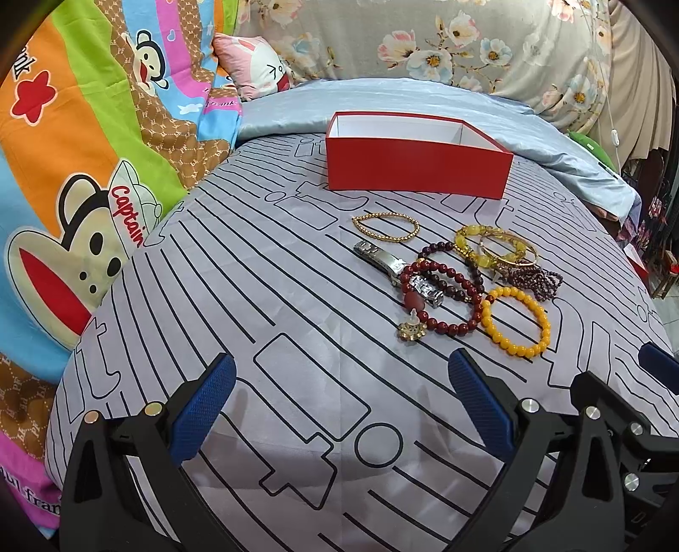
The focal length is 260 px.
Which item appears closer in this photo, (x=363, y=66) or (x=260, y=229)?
(x=260, y=229)

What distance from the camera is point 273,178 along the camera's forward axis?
33.4cm

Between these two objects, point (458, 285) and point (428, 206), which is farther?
point (428, 206)

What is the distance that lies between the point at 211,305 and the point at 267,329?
55mm

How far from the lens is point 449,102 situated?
2.320ft

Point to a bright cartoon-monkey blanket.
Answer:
(76, 169)

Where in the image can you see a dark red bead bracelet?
(441, 297)

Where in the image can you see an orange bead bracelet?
(515, 320)

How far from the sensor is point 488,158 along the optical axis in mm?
246

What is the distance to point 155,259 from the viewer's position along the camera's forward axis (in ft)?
0.75

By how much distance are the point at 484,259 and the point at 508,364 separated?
3.83 inches

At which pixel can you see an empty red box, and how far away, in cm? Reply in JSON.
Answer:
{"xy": [418, 163], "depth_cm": 26.4}

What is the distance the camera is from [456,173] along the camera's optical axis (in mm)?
266

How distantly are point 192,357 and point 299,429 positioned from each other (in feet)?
0.30

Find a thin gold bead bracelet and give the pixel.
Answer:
(385, 226)

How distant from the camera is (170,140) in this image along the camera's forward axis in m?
0.36

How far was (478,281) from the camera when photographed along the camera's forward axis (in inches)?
7.45

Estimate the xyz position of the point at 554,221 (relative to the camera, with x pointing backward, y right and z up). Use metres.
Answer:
(-0.253, 0.285, 0.073)

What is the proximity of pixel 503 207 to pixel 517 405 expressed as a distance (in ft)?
0.93

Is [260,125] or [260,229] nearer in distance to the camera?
[260,229]

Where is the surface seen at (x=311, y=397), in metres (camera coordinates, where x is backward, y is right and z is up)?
(-0.137, -0.016, -0.069)

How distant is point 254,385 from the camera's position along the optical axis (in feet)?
0.47

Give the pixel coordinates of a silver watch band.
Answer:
[382,259]
